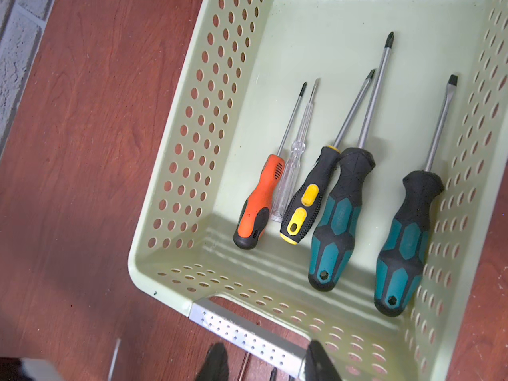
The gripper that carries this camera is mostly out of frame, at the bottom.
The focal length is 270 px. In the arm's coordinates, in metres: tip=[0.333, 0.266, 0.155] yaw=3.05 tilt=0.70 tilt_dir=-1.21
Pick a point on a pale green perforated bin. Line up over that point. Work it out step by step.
Pale green perforated bin: pixel (287, 28)
Where the gripper would land: (332, 298)
Offset right in the picture ≈ -0.037 m
Offset up in the picture ≈ 0.244 m
Picture right, in the arm's axes = (cos(yaw), sin(yaw)) = (cos(3.05), sin(3.05)) = (-0.996, 0.091)
Picture up, in the arm's axes = (-sin(yaw), cos(yaw)) = (-0.091, -0.996)
Move = offset right × picture right + offset up × picture up = -0.037 × (-0.996, 0.091) + 0.244 × (-0.091, -0.996) = (0.015, -0.246) m
Goal = tip + move = (0.333, 0.266) + (0.015, -0.246) = (0.348, 0.020) m
Distance to move = √(0.015² + (-0.246)²) = 0.246 m
Lined up before moving (within 0.02 m)? 0.246 ≥ 0.02, so no
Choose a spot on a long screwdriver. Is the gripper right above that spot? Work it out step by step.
Long screwdriver: pixel (333, 242)
Where the gripper would land: (332, 298)
Offset right in the picture ≈ 0.006 m
Offset up in the picture ≈ 0.044 m
Picture right, in the arm's axes = (cos(yaw), sin(yaw)) = (cos(3.05), sin(3.05)) = (-0.996, 0.091)
Picture up, in the arm's axes = (-sin(yaw), cos(yaw)) = (-0.091, -0.996)
Move = offset right × picture right + offset up × picture up = 0.006 × (-0.996, 0.091) + 0.044 × (-0.091, -0.996) = (-0.010, -0.043) m
Goal = tip + move = (0.333, 0.266) + (-0.010, -0.043) = (0.323, 0.223) m
Distance to move = √((-0.010)² + (-0.043)²) = 0.044 m
Lined up (within 0.02 m)? 0.044 ≥ 0.02, so no
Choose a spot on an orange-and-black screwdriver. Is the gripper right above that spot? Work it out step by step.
Orange-and-black screwdriver: pixel (255, 212)
Where the gripper would land: (332, 298)
Offset right in the picture ≈ -0.061 m
Offset up in the picture ≈ 0.068 m
Picture right, in the arm's axes = (cos(yaw), sin(yaw)) = (cos(3.05), sin(3.05)) = (-0.996, 0.091)
Picture up, in the arm's axes = (-sin(yaw), cos(yaw)) = (-0.091, -0.996)
Move = offset right × picture right + offset up × picture up = -0.061 × (-0.996, 0.091) + 0.068 × (-0.091, -0.996) = (0.055, -0.073) m
Goal = tip + move = (0.333, 0.266) + (0.055, -0.073) = (0.388, 0.193) m
Distance to move = √(0.055² + (-0.073)²) = 0.091 m
Lined up (within 0.02 m)? 0.091 ≥ 0.02, so no
